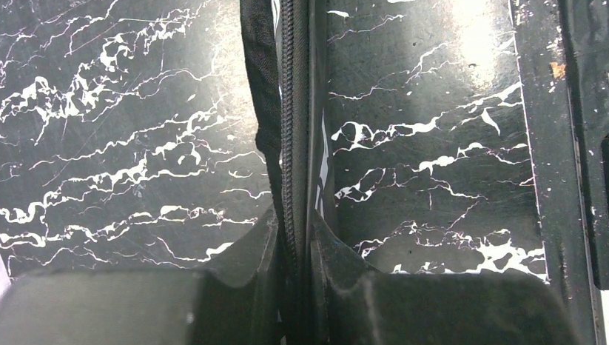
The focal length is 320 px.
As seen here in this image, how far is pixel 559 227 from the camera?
0.264m

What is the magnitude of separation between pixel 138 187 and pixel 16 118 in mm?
206

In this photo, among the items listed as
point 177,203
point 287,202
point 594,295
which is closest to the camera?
point 287,202

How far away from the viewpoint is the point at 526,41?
248 mm

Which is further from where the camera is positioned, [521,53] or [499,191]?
[499,191]

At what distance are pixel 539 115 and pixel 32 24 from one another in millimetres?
538

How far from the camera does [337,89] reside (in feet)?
0.951

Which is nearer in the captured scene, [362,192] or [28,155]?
[362,192]

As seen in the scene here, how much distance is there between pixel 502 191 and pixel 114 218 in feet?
1.399

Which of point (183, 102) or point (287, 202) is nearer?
point (287, 202)

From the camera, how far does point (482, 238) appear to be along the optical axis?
280 millimetres

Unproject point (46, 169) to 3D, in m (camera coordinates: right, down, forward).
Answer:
(-0.343, -0.004, 0.415)

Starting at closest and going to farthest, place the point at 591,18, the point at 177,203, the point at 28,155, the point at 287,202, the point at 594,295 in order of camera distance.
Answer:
1. the point at 287,202
2. the point at 591,18
3. the point at 594,295
4. the point at 177,203
5. the point at 28,155

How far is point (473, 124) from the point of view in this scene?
0.265 meters

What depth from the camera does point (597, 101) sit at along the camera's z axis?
24.4 cm

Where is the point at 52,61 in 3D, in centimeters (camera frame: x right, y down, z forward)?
(-30.3, -13.4, 37.6)

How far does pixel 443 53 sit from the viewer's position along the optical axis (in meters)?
0.261

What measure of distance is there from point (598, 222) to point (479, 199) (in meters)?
0.089

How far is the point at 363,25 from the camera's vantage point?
273mm

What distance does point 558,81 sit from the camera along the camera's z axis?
249 mm

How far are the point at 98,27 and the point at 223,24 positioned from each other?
0.157 m

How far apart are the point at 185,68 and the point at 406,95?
22.0cm

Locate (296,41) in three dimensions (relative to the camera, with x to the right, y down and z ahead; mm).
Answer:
(-3, -44, 108)
